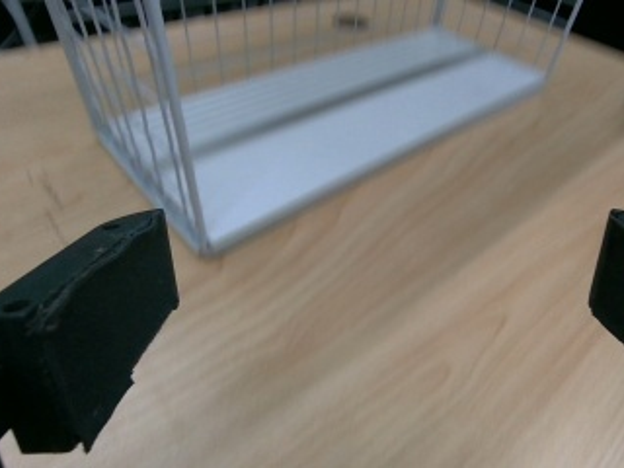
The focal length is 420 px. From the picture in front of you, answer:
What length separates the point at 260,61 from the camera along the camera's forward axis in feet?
1.47

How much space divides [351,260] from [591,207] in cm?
19.8

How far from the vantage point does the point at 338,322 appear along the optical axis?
0.743 feet

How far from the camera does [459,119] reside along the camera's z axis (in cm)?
35.5

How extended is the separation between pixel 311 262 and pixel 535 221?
165 millimetres

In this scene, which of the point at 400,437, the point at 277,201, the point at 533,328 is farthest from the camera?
the point at 277,201

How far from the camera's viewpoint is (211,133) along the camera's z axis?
12.66 inches

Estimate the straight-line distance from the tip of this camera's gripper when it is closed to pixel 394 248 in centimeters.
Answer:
15.9

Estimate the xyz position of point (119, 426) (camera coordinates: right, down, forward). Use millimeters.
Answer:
(-81, 82, 188)

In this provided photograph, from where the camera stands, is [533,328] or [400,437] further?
[533,328]

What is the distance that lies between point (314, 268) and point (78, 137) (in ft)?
0.72

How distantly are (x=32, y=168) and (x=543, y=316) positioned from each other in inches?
13.64

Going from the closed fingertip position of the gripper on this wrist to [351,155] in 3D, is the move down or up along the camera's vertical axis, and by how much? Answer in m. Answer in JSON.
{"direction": "up", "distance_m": 0.060}

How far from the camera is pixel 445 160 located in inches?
13.25

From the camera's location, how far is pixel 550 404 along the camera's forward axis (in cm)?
19.5

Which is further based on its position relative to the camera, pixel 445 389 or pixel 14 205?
pixel 14 205

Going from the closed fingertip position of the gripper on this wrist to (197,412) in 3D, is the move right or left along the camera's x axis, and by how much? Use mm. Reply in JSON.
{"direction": "left", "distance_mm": 71}

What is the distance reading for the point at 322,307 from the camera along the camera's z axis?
23.4 centimetres

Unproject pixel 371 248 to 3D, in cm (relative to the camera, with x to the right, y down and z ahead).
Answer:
(3.8, 0.9, 26.5)

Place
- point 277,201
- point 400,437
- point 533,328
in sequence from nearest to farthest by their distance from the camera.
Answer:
1. point 400,437
2. point 533,328
3. point 277,201

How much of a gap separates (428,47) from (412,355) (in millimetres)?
372

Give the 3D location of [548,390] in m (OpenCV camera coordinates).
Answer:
(0.118, 0.079, 0.200)

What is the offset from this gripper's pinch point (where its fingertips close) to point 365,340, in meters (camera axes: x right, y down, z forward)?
(0.007, 0.053, 0.109)

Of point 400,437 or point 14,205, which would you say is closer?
point 400,437

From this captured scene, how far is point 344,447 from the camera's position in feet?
0.60

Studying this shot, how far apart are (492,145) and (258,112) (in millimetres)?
202

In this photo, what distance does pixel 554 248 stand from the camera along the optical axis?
27.0 cm
